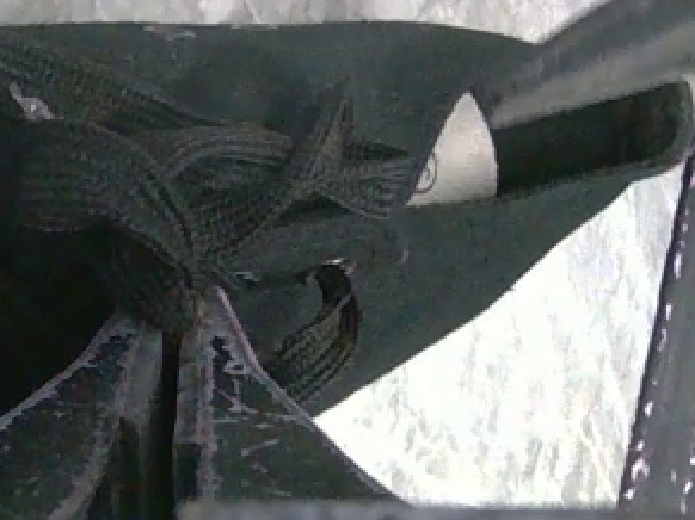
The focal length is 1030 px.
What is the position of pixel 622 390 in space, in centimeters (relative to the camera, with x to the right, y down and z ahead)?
(9.1, 4.3, 36.3)

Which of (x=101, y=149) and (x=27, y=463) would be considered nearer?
(x=27, y=463)

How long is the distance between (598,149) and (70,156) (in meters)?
0.131

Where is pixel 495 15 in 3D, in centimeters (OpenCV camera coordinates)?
(4.4, -7.5, 31.5)

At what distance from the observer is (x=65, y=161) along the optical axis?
0.419ft

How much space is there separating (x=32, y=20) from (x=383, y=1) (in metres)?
0.112

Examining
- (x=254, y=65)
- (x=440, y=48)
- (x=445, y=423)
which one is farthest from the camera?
(x=445, y=423)

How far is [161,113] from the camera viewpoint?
144 millimetres

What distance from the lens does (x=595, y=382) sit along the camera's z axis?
0.349 meters

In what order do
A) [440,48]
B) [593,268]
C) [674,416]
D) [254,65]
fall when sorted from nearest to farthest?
[254,65], [440,48], [593,268], [674,416]

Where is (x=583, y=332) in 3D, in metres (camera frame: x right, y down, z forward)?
(0.075, 0.023, 0.346)

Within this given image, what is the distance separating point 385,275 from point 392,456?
88mm

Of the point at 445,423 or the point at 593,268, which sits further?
the point at 593,268

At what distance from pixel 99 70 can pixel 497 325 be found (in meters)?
0.190

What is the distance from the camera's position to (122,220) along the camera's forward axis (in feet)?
0.414

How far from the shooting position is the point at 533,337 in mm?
321

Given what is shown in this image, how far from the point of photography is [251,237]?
5.79 inches

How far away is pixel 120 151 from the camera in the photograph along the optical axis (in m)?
0.131

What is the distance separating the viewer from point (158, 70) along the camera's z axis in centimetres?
15.0

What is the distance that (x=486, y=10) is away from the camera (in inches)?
12.24

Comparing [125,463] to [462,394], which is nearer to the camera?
[125,463]

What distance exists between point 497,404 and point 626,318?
3.49 inches

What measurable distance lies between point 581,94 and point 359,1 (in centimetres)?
13.7
